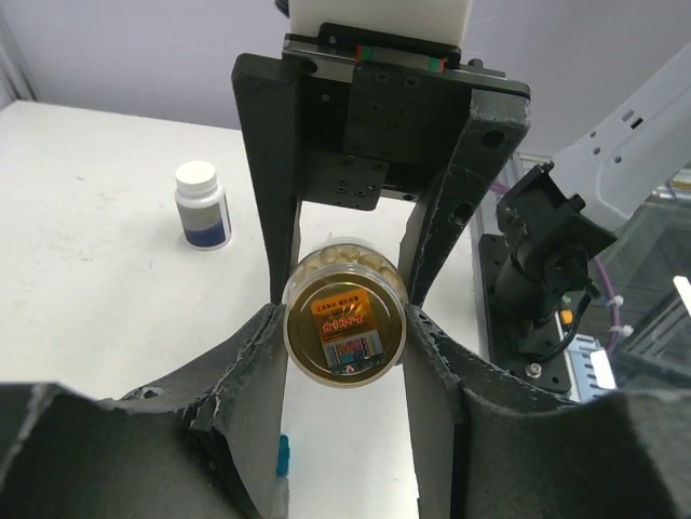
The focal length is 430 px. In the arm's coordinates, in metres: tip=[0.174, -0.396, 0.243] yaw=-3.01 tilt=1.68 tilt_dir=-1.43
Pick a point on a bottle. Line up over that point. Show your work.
Bottle: at (343, 294)
Where the gripper would land: (346, 315)
Error right in the picture ≈ -0.002 m
Error up in the picture ≈ -0.005 m (as if seen from straight overhead; perspective puts the point's pixel above the landing spot)
Picture right, in the arm's axes = (cos(yaw), sin(yaw)) = (cos(-3.01), sin(-3.01)) = (-0.991, -0.131)
Picture up, in the arm's axes = (-sin(yaw), cos(yaw)) = (0.131, -0.991)
Move = error right · picture right + error up · picture up = -0.002 · (-0.991, -0.131) + (-0.005) · (0.131, -0.991) = (0.001, 0.005) m
Goal = tip + move = (0.174, -0.396) + (0.001, 0.005) = (0.175, -0.391) m
Distance to move = √(0.001² + 0.005²) = 0.005 m
Already lined up (within 0.02 m)? 0.005 < 0.02, so yes
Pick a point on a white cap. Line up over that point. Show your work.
White cap: at (195, 177)
Where the gripper would land: (346, 315)
Error right in the picture ≈ -0.143 m
Error up in the picture ≈ 0.257 m
Picture right, in the arm's axes = (cos(yaw), sin(yaw)) = (cos(-3.01), sin(-3.01)) = (-0.991, -0.131)
Picture up, in the arm's axes = (-sin(yaw), cos(yaw)) = (0.131, -0.991)
Move = error right · picture right + error up · picture up = -0.143 · (-0.991, -0.131) + 0.257 · (0.131, -0.991) = (0.175, -0.236) m
Goal = tip + move = (0.174, -0.396) + (0.175, -0.236) = (0.349, -0.632) m
Distance to move = √(0.175² + (-0.236)²) = 0.294 m
Already lined up (within 0.02 m)? 0.294 ≥ 0.02, so no
